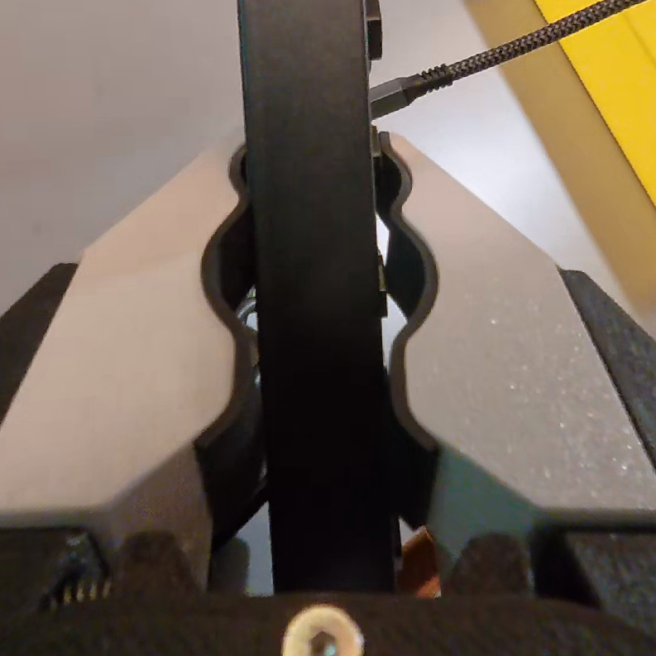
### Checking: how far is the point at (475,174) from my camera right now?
30.7 centimetres

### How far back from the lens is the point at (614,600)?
6.3 centimetres

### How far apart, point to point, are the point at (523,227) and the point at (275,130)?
24.3 centimetres

